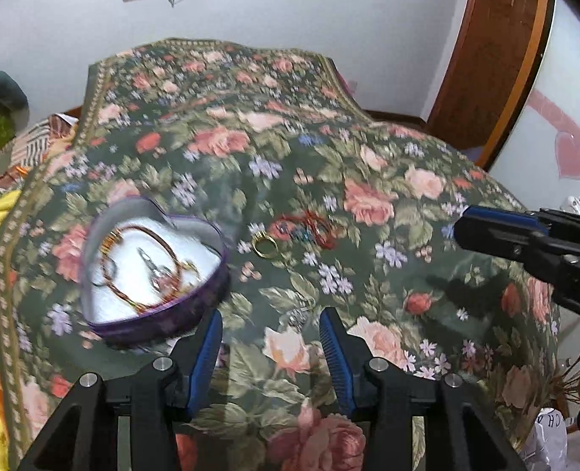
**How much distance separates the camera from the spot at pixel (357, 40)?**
around 1.333 meters

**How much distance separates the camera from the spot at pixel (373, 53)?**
around 1.442 meters

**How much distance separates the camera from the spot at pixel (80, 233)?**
around 0.168 meters

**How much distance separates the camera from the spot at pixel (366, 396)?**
around 0.067 meters

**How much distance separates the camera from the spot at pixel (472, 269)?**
around 0.175 meters

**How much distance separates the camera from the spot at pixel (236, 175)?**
around 0.223 meters

